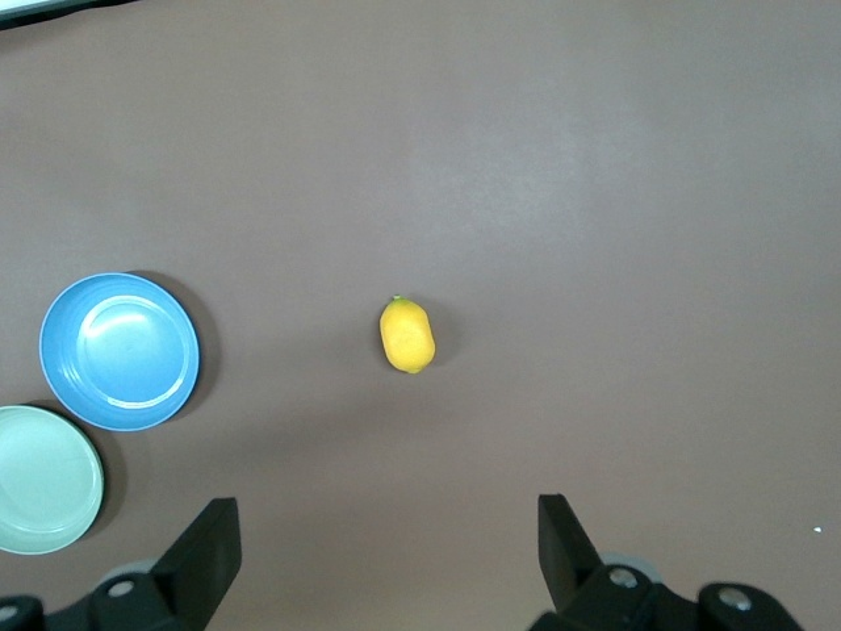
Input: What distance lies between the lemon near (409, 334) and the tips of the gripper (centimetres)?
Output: 39.7
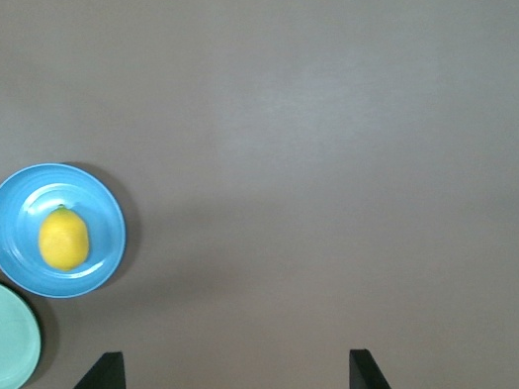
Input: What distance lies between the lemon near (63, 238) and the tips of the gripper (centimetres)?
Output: 43.3
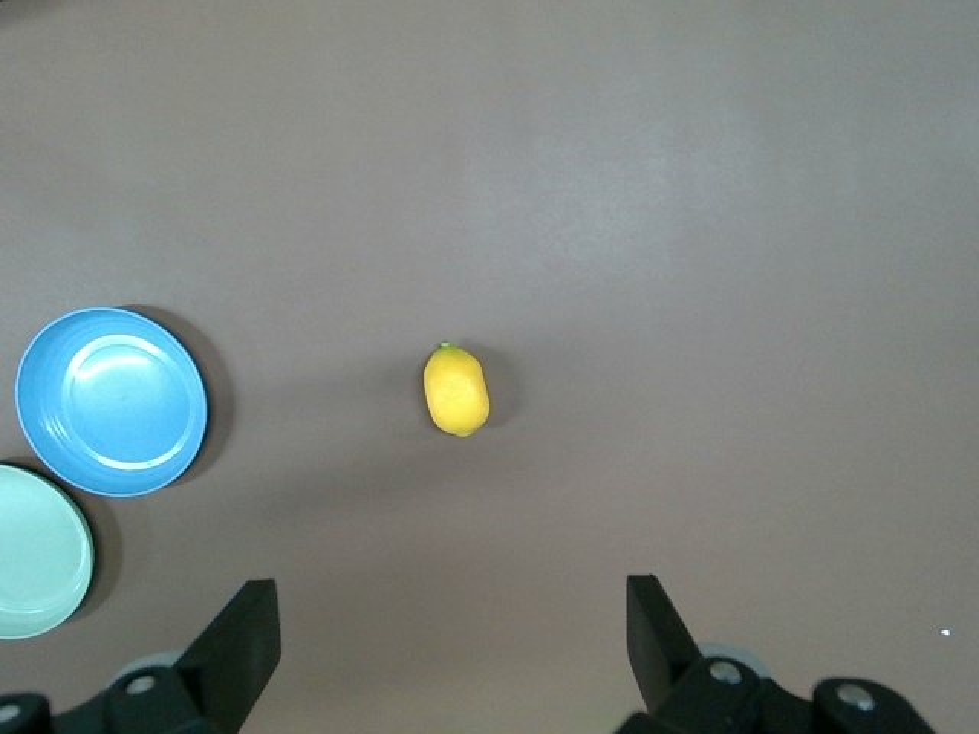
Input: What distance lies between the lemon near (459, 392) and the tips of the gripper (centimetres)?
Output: 37.5
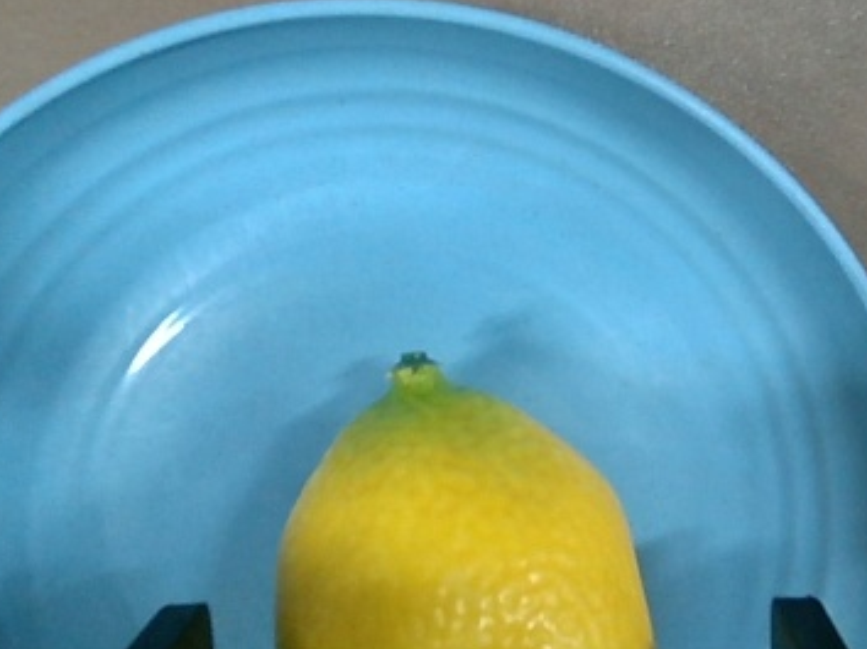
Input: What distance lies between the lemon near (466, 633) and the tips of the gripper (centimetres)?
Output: 4.2
